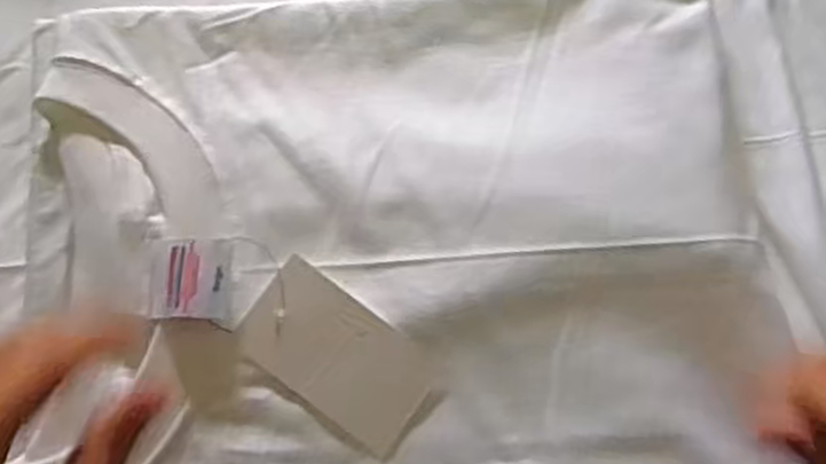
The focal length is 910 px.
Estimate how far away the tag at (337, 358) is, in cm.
37.9
